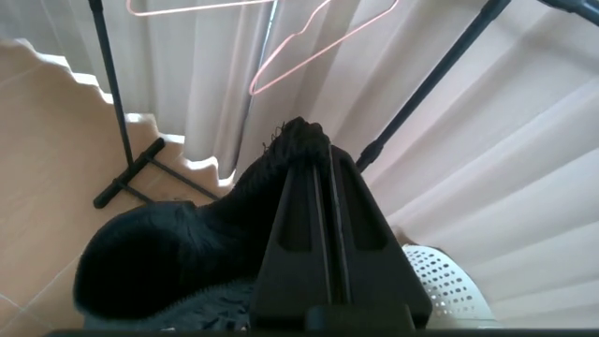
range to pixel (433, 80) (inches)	19
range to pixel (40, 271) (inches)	41
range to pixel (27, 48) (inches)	59
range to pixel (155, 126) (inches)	58
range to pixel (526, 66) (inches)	24
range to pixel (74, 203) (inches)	47
